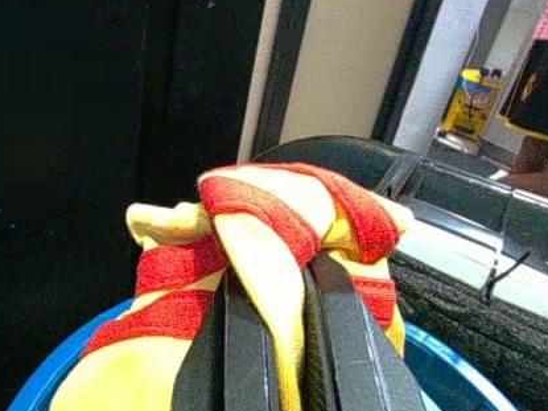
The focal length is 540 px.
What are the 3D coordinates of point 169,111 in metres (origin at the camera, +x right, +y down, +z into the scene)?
(-0.085, -0.077, 0.430)

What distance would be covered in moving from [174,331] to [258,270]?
29mm

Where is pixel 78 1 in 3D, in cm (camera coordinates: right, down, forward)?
(-12.4, -13.0, 32.7)

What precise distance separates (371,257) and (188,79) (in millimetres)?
342

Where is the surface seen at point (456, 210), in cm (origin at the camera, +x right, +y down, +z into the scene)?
(14.1, 0.4, 43.4)

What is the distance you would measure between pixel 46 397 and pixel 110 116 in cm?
20.1

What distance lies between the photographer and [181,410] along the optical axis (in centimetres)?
7.1

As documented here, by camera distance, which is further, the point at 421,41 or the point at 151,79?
the point at 421,41

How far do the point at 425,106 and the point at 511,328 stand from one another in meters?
0.915

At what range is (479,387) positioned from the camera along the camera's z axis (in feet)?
1.130

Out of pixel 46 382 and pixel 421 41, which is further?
pixel 421 41

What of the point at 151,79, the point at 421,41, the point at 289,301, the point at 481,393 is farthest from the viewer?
the point at 421,41

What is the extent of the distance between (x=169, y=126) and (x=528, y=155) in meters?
1.086

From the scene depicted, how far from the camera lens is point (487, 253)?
15.89 inches

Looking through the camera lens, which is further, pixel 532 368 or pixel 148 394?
pixel 532 368

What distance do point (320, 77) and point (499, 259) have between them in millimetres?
630

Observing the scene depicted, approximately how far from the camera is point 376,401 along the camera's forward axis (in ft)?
0.236

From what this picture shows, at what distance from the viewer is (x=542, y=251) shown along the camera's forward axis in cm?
41.4

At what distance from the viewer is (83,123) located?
1.239 ft

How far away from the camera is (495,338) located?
1.208ft

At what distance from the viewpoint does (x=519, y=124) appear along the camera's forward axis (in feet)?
4.097

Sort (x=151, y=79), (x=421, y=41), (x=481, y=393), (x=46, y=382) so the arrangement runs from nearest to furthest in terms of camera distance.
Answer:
(x=46, y=382) < (x=481, y=393) < (x=151, y=79) < (x=421, y=41)

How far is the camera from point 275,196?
0.324 ft
